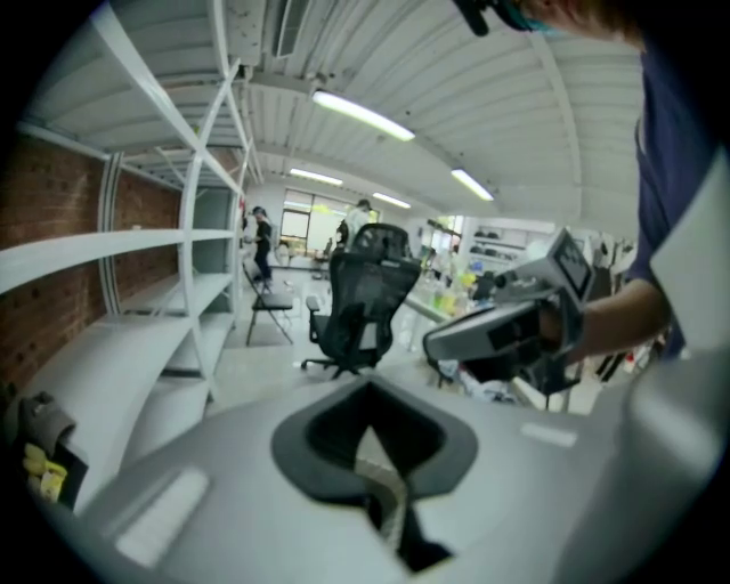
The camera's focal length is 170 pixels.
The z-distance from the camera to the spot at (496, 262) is 3411 millimeters.
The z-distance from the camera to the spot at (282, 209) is 4390 millimeters.
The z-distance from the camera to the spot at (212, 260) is 1389 millimeters.
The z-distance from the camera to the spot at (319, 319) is 1244 millimeters.
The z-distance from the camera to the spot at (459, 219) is 4338 millimeters.
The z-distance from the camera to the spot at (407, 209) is 4432 millimeters.
